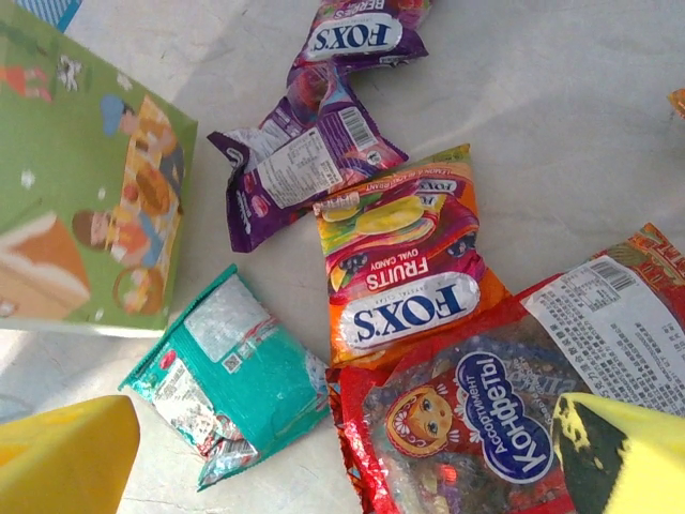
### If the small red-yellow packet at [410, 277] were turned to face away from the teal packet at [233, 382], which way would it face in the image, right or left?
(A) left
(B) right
(B) right

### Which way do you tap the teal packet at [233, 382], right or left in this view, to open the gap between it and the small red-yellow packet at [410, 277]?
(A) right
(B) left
(B) left

